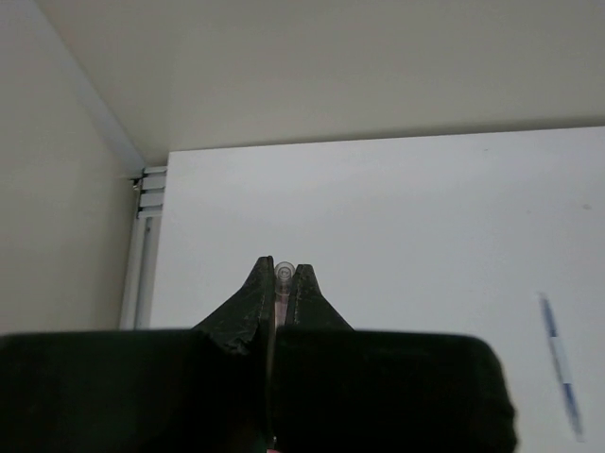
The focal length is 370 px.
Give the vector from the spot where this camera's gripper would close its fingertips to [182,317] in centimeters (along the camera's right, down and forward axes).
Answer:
(-12.9, 8.3, 27.0)

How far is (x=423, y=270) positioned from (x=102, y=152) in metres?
0.43

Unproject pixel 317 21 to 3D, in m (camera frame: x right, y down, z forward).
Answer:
(0.016, -0.224, 0.395)

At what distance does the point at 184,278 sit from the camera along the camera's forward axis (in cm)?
44.3

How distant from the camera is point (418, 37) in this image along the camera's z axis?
421 millimetres

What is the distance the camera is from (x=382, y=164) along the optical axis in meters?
0.53

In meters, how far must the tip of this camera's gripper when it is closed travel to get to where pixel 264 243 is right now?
0.32

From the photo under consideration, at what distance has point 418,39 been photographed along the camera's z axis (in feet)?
1.39

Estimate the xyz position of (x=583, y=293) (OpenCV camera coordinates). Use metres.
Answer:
(0.336, 0.076, 0.438)

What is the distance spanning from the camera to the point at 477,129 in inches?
22.28

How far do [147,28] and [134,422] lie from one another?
1.465 ft

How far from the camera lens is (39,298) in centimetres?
32.8

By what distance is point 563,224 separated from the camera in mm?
486

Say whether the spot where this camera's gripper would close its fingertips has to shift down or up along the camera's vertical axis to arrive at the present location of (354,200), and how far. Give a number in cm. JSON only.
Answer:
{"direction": "up", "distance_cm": 5.6}

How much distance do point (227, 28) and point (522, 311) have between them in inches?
17.99

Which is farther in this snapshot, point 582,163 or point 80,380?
point 582,163

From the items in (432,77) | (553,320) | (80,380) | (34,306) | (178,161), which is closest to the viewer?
(80,380)

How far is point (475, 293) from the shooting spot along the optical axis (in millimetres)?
436

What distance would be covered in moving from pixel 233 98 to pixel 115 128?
0.16m

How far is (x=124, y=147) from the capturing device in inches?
20.27

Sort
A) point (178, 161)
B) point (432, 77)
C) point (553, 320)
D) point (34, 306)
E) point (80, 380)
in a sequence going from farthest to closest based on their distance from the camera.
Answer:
point (178, 161)
point (432, 77)
point (553, 320)
point (34, 306)
point (80, 380)

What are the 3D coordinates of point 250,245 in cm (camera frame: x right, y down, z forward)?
(-6.4, 2.0, 46.6)

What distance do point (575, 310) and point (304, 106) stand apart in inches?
16.25

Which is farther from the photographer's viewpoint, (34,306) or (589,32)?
(589,32)

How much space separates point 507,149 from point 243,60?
40.0 centimetres

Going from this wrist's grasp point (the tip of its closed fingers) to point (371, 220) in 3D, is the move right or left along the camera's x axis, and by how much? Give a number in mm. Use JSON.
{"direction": "right", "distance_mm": 95}
